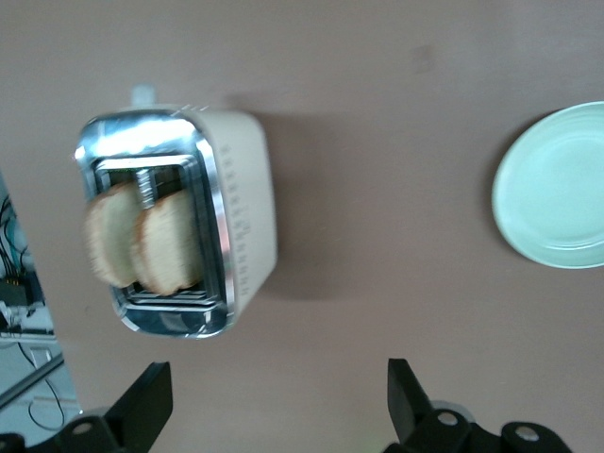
1. Turned upside down by a half turn, would the image show the toaster in its left half?
no
2. If a printed copy of the photo were rotated by 180 degrees once, where would the toaster be, left or right?
right
3. After a pan to centre the mint-green plate at pixel (548, 188) that goes twice as far as needed, on which side of centre does the mint-green plate at pixel (548, 188) end up, right or left?
left
4. Would it be wrong to say the mint-green plate at pixel (548, 188) is in the left half of the picture?
yes
